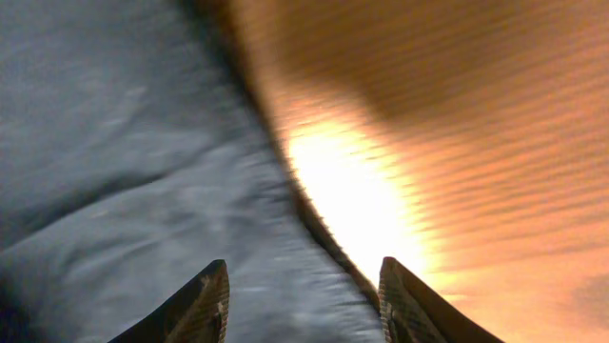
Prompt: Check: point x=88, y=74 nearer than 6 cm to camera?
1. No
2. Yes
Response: 1

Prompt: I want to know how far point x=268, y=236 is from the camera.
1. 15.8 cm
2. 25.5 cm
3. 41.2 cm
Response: 1

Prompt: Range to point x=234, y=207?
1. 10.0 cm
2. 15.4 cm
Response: 2

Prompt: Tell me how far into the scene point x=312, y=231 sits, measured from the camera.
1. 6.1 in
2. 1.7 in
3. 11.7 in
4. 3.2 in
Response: 1

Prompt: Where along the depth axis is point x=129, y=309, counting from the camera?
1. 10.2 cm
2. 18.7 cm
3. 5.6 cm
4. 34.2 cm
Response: 2

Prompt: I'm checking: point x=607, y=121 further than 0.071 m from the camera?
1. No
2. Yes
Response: 2

